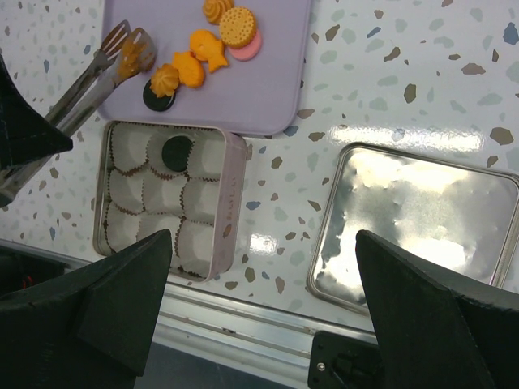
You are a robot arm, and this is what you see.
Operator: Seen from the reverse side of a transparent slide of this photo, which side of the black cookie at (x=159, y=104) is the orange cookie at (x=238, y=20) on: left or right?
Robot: left
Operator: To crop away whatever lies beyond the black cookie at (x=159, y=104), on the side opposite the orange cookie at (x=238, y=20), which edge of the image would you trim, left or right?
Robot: left
